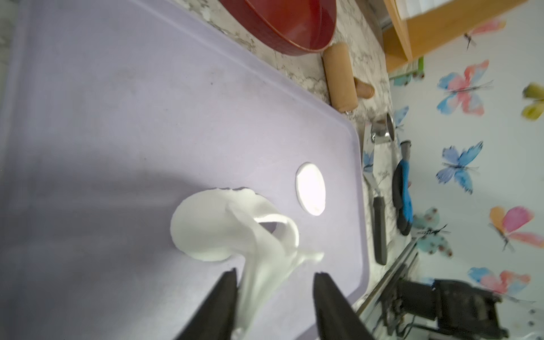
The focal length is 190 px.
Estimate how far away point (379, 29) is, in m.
0.650
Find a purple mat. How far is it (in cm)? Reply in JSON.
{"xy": [118, 118], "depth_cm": 11.3}
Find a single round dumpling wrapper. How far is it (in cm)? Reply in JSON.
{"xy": [310, 188], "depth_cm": 24.5}
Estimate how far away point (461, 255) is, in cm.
58.8
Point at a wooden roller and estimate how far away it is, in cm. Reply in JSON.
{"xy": [340, 77], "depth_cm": 30.0}
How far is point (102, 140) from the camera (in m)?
0.107
